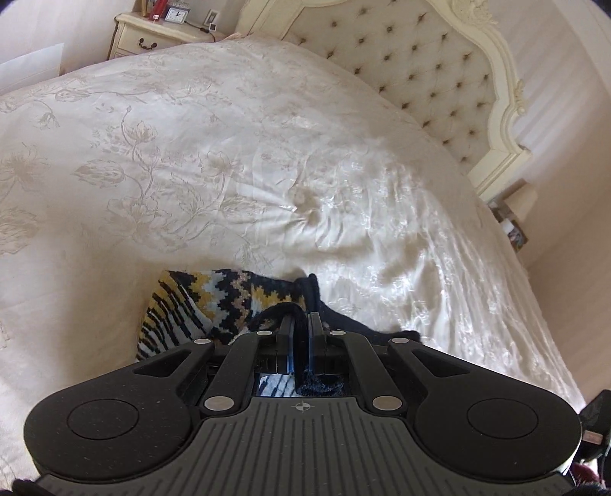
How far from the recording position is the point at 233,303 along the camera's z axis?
247mm

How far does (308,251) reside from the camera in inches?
14.14

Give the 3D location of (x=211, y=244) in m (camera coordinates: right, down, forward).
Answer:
(-0.092, -0.012, 0.280)

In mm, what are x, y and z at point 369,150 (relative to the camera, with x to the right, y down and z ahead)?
(200, -311, 785)

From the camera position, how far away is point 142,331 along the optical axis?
18.2 centimetres

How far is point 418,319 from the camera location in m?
0.40

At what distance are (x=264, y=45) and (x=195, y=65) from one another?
535 millimetres

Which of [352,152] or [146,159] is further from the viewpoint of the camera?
[352,152]

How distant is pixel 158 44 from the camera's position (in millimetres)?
909

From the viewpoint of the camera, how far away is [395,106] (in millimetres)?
1186

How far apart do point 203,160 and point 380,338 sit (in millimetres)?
327

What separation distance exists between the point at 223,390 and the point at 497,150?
1.86 metres

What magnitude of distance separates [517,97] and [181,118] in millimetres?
1729

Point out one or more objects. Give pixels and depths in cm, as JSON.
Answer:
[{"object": "cream bedspread", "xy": [190, 160], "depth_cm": 33.7}, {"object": "navy collar", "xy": [311, 292], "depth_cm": 30.1}, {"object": "nightstand", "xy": [160, 34], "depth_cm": 86.9}, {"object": "small knitted sweater", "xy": [214, 301], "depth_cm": 24.2}, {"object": "tufted cream headboard", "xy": [431, 64], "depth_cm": 109.5}]

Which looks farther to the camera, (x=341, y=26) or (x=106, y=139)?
(x=341, y=26)

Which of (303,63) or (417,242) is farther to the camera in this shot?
(303,63)

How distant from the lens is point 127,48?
2.984ft

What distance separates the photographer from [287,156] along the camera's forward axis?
19.20 inches
